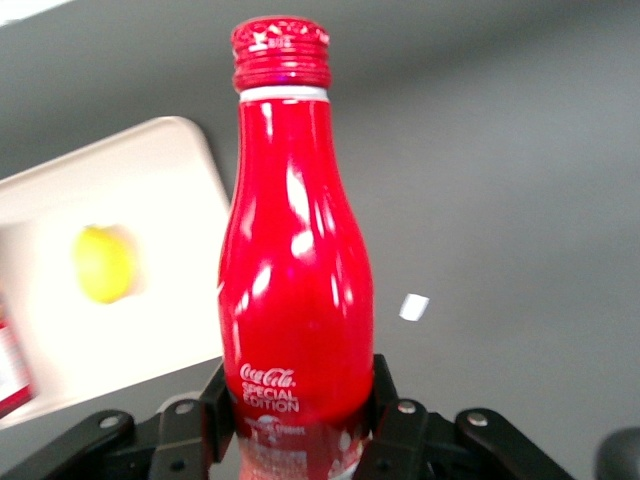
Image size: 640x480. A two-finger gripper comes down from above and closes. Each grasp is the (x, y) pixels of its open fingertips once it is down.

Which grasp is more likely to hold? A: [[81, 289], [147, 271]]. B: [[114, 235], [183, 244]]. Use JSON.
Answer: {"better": "A", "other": "finger_hits_object"}

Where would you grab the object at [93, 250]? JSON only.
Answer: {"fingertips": [[109, 222], [116, 305]]}

